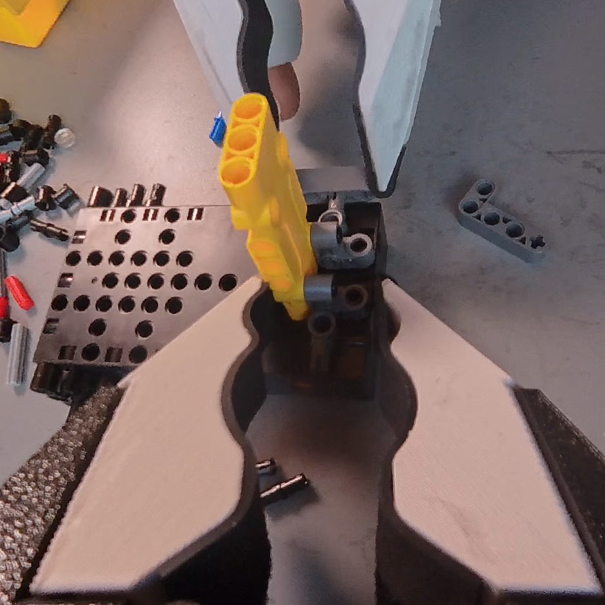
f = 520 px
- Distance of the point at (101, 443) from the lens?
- 8.4 cm.
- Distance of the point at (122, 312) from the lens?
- 16.5 cm.
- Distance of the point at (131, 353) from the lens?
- 15.9 cm.
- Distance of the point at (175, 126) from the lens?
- 22.5 cm.
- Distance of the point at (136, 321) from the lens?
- 16.2 cm.
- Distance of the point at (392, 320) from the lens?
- 12.0 cm.
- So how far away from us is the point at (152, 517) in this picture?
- 7.1 cm.
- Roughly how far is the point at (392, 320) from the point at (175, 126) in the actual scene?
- 14.9 cm.
